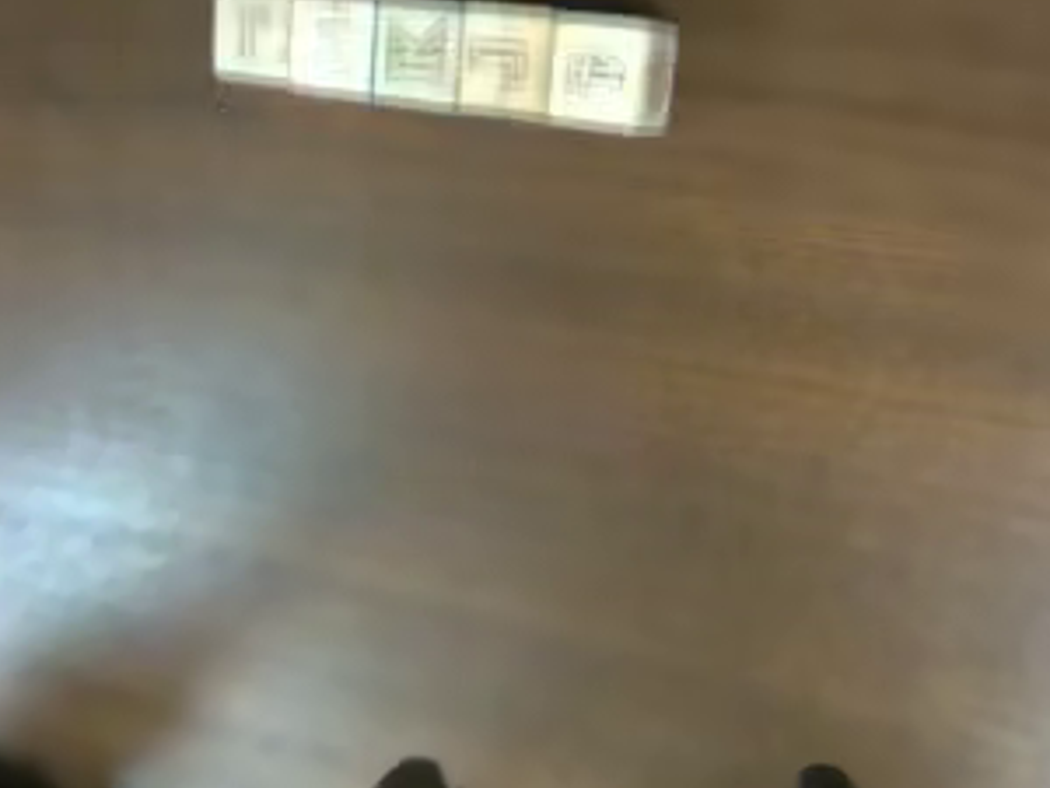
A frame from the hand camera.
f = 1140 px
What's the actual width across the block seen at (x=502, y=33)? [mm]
28
